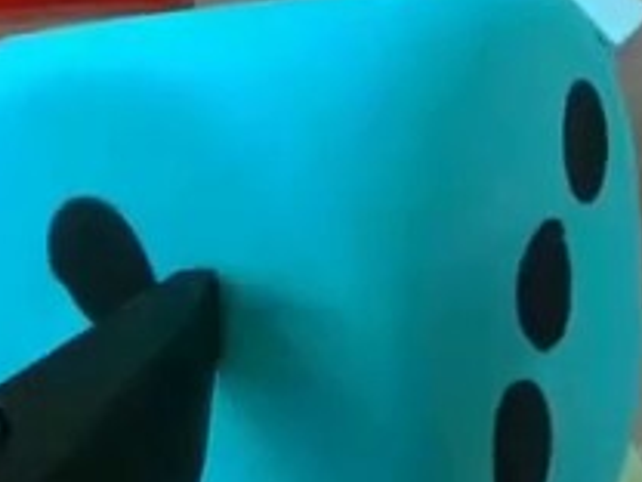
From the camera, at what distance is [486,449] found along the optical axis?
0.108 m

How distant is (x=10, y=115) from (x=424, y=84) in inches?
1.99

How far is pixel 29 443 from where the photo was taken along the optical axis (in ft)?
0.229

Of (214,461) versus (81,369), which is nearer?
(81,369)

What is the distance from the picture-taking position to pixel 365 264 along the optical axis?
99 millimetres

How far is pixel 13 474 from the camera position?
6.6cm

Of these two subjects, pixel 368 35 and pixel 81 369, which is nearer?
pixel 81 369

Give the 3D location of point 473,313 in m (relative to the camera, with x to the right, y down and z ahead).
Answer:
(0.016, 0.007, 0.106)

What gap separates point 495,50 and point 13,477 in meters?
0.069

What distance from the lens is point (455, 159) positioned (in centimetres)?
10.3

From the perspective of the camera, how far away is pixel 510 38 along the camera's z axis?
0.370ft

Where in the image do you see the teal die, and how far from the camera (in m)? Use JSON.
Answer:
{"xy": [316, 310], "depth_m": 0.100}

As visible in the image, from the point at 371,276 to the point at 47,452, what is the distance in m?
0.040

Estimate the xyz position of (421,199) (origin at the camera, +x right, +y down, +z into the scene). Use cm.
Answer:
(1.0, -0.4, 10.0)

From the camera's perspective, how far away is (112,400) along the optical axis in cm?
7.7

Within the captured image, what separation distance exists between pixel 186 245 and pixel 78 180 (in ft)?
0.055

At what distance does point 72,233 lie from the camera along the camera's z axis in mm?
116
